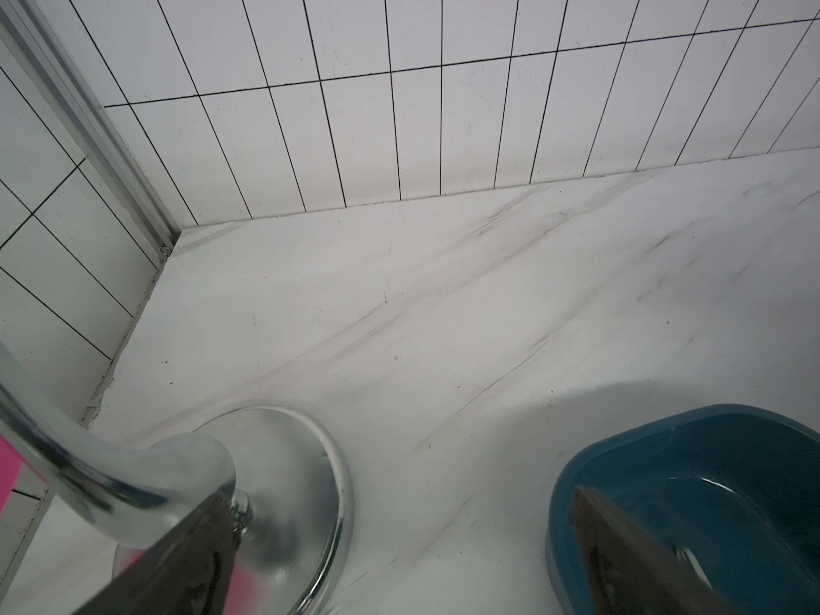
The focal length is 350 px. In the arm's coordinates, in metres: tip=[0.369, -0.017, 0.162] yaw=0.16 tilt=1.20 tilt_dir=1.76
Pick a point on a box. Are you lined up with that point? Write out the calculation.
Box: pixel (630, 443)
Going straight down, the gripper lands at: (408, 577)
Error right in the image ≈ 0.130 m
Error up in the image ≈ 0.053 m
Image right, in the arm's axes = (cos(yaw), sin(yaw)) = (cos(0.16), sin(0.16)) = (0.987, 0.159)
Image up, in the arm's axes = (-sin(yaw), cos(yaw)) = (-0.159, 0.987)
Move = error right × image right + error up × image up = 0.130 × (0.987, 0.159) + 0.053 × (-0.159, 0.987) = (0.120, 0.073) m
Target = tip + move = (0.369, -0.017) + (0.120, 0.073) = (0.489, 0.056) m
Distance to move = √(0.120² + 0.073²) = 0.140 m
Lined up (within 0.02 m)? 0.140 ≥ 0.02, so no
